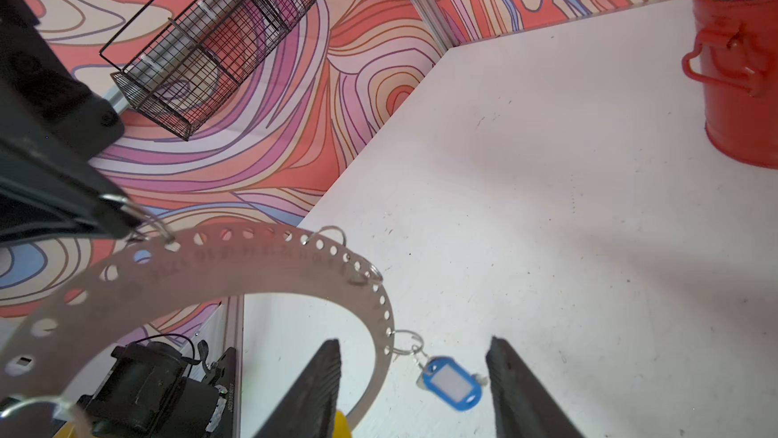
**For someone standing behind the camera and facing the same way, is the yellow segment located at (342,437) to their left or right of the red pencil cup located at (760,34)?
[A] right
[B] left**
[B]

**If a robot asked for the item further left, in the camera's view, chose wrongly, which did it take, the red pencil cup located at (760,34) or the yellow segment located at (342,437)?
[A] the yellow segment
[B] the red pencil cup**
[B]

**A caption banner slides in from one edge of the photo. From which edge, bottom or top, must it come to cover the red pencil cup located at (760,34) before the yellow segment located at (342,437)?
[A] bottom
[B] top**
[B]

